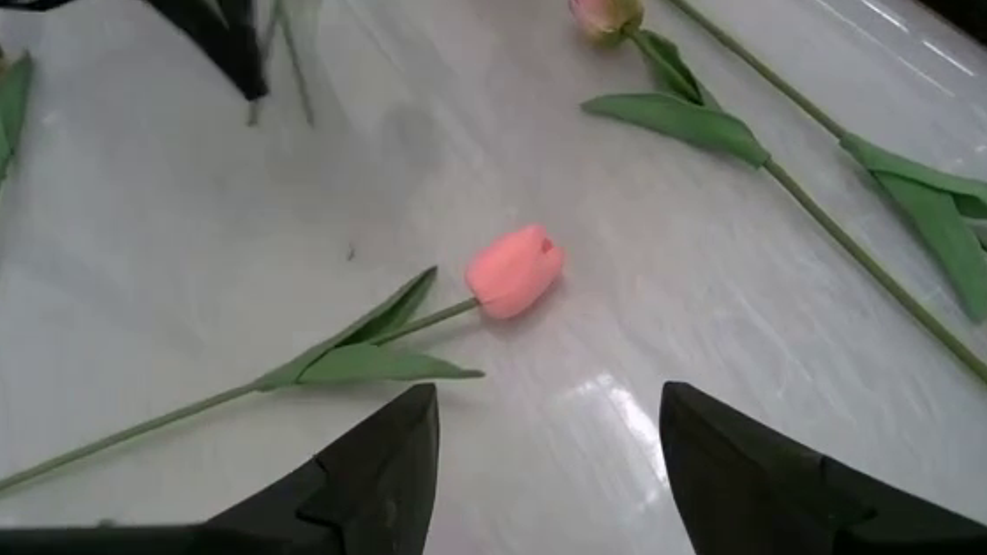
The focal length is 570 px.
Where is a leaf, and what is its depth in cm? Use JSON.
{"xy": [660, 113], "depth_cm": 30.1}
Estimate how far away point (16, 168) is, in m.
0.375
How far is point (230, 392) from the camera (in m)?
0.274
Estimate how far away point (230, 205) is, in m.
0.331
